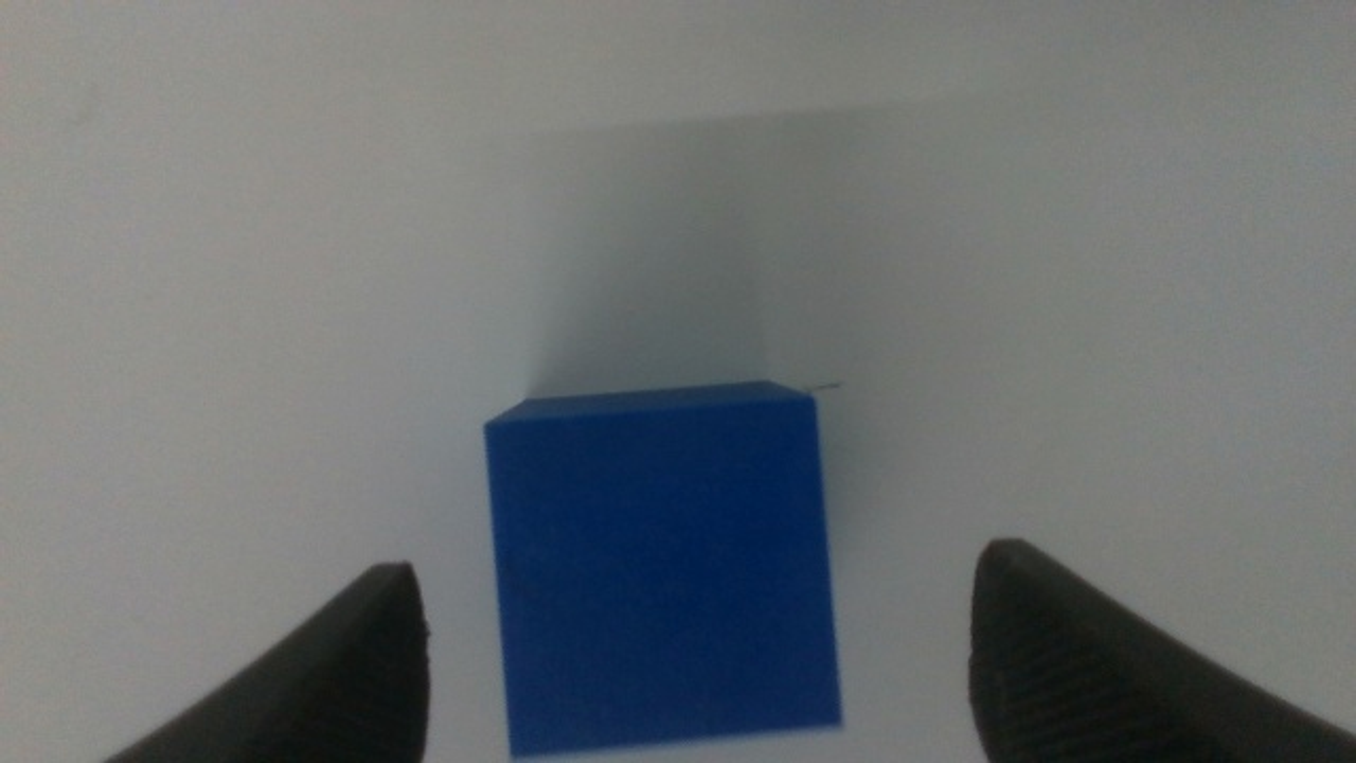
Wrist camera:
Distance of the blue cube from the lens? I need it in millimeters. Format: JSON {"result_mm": 135}
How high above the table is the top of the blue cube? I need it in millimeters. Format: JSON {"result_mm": 52}
